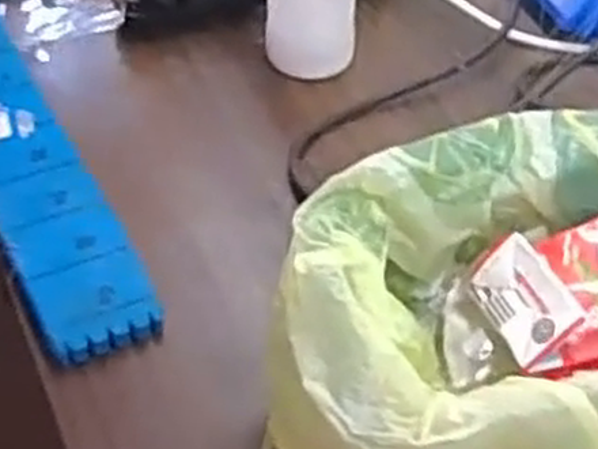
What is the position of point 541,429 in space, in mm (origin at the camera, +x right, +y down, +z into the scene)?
(102, 85, 440)

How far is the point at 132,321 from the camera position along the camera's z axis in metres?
0.59

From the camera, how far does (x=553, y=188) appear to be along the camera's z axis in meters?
0.54

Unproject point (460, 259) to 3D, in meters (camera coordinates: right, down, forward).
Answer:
(0.085, 0.018, 0.550)

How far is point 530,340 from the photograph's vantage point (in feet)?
1.64

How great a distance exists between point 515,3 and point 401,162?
335mm

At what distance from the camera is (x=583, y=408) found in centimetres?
44.5

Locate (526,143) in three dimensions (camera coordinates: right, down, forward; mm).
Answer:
(119, -42, 543)

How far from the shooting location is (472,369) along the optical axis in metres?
0.53

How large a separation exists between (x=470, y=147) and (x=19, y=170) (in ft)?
0.94

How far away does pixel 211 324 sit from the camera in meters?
0.59

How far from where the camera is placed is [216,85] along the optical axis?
0.74 meters

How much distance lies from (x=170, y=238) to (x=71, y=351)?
3.56 inches

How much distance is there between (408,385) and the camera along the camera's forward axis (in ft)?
1.48

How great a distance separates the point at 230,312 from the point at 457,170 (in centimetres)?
15.6

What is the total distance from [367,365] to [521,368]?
0.08 meters

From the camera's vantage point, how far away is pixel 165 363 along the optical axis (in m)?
0.58
